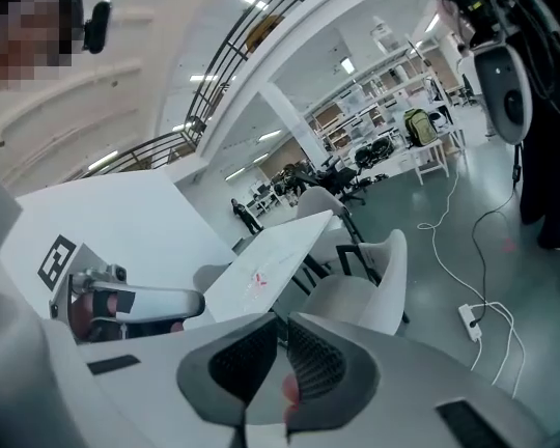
**Question:** The chair seen at [359, 283] is how far from the camera? Use feet. Round it. Return JSON.
**Answer:** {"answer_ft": 2}

**Question:** For this image, is the camera closer to pixel [380, 314] or not, when compared with pixel [373, 224]? Return JSON.
**Answer:** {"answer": true}

**Question:** Which one is less deep in the scene, pixel [142, 227] or pixel [193, 102]? Return JSON.
**Answer:** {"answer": "pixel [142, 227]"}

**Question:** For this image, determine the depth of pixel [277, 164]. Use feet. Round it. Return JSON.
**Answer:** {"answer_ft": 20}

**Question:** Work out how far pixel [158, 310] is from pixel [277, 164]. Use feet. Round it. Return JSON.
**Answer:** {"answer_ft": 21}

